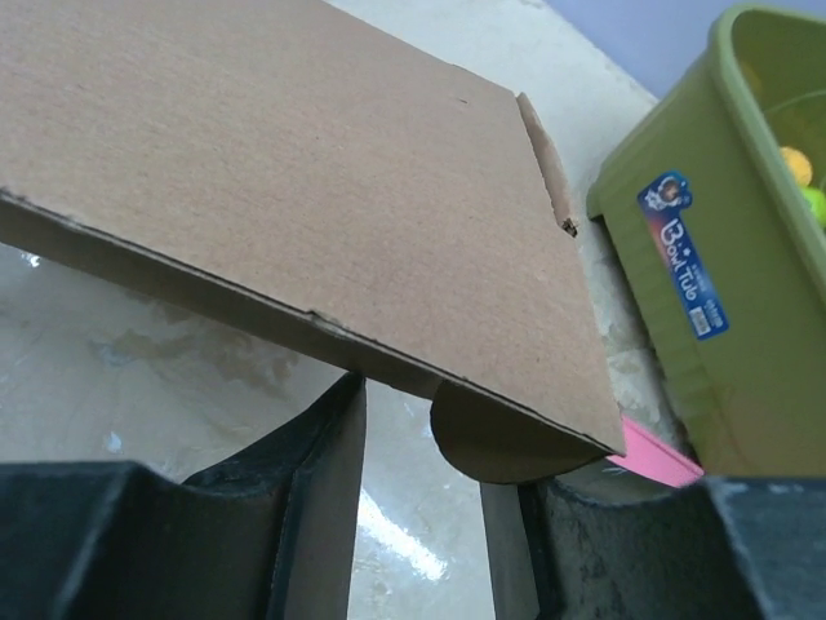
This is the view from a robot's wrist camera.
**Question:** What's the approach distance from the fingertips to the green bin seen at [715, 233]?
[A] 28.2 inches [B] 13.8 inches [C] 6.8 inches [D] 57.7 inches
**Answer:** [C]

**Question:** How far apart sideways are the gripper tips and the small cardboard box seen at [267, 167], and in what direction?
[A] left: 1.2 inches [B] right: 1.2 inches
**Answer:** [A]

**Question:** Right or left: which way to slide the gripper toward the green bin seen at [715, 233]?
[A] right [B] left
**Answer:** [A]

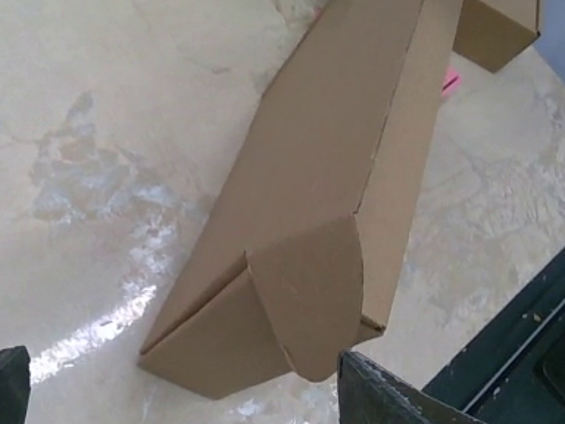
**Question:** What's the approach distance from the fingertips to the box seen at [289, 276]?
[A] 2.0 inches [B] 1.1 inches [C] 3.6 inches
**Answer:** [A]

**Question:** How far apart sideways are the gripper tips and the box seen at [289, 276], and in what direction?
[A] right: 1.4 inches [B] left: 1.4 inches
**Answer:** [A]

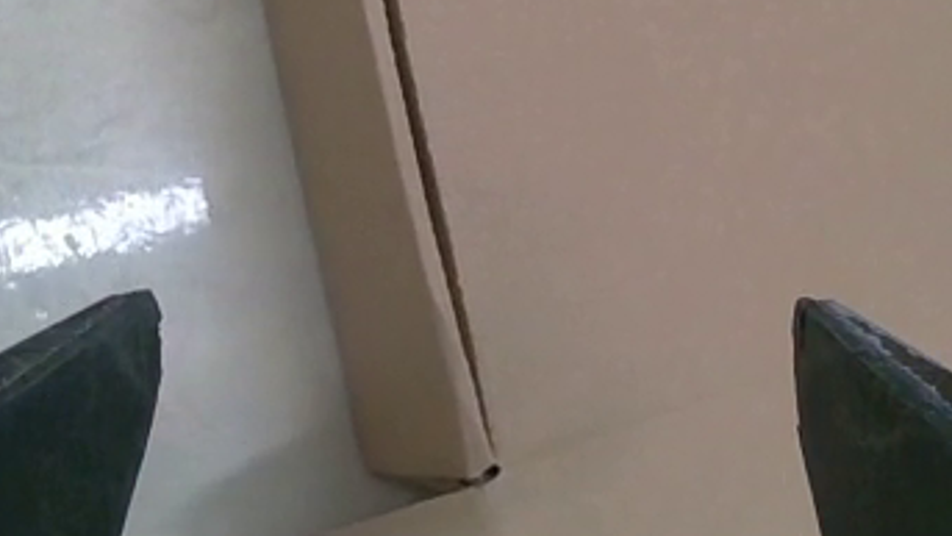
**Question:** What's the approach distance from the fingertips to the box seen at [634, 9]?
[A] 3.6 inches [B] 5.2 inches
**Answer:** [B]

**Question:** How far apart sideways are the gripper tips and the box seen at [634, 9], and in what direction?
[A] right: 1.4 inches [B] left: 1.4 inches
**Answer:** [A]

